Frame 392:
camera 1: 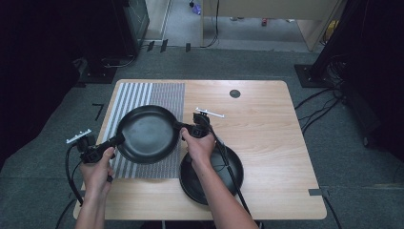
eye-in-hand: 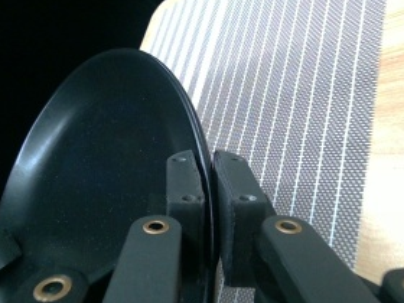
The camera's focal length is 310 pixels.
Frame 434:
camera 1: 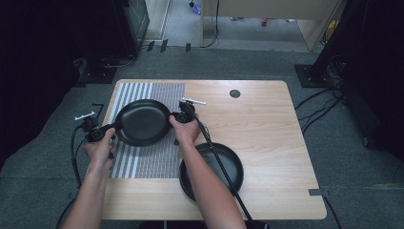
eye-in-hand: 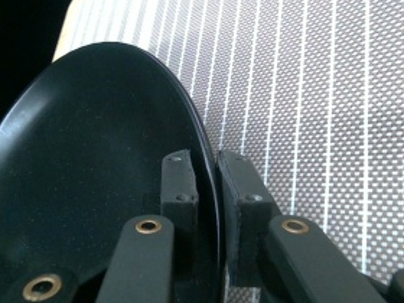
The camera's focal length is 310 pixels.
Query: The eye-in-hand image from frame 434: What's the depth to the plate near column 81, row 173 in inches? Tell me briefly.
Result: Roughly 7.3 inches.
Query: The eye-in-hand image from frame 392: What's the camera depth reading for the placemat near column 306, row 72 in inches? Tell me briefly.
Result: That's 8.9 inches.
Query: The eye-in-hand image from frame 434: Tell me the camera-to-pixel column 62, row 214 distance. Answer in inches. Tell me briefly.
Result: 7.2 inches or so.
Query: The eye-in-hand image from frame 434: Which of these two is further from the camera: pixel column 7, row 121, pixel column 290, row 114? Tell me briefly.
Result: I'd go with pixel column 7, row 121.
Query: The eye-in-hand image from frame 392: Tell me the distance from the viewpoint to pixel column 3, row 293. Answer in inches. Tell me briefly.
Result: Approximately 7.9 inches.
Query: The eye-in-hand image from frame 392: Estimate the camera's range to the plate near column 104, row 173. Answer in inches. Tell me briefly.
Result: Roughly 7.2 inches.
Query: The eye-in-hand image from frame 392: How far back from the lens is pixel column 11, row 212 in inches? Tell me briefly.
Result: Approximately 8.5 inches.
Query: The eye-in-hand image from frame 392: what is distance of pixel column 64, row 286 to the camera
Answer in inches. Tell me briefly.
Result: About 2.1 inches.
